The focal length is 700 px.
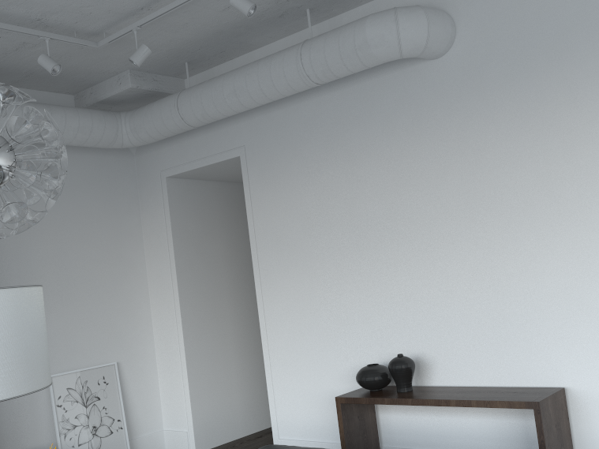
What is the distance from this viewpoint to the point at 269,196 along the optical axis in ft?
17.8

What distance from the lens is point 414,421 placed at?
4640mm

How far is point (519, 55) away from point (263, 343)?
2855mm

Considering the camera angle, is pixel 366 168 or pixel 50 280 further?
pixel 50 280

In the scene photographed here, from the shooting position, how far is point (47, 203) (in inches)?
96.4

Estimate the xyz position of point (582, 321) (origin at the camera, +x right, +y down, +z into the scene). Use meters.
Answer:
(1.59, 0.55, 3.93)

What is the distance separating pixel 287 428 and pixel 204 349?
4.23 feet

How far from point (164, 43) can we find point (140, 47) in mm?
608

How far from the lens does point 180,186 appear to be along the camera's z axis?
20.9 feet

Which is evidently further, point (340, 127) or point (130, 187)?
point (130, 187)

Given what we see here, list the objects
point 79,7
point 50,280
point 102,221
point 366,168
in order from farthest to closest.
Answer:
point 102,221 → point 50,280 → point 366,168 → point 79,7

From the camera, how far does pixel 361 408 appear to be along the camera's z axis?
467 centimetres

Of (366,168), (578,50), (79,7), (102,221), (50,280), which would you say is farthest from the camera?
(102,221)

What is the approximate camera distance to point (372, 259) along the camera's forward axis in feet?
15.8

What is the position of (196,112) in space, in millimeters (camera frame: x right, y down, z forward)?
(-789, -855, 5352)

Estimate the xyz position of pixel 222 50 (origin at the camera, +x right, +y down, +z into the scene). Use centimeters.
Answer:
(-60, -134, 543)

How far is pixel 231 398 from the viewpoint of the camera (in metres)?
6.47

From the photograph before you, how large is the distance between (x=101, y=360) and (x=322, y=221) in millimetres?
2352

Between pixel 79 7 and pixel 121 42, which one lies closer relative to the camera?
pixel 79 7

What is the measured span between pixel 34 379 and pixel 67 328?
468 cm

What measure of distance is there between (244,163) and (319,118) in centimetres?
82

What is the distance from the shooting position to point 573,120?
3.94 m

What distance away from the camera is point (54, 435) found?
553 cm
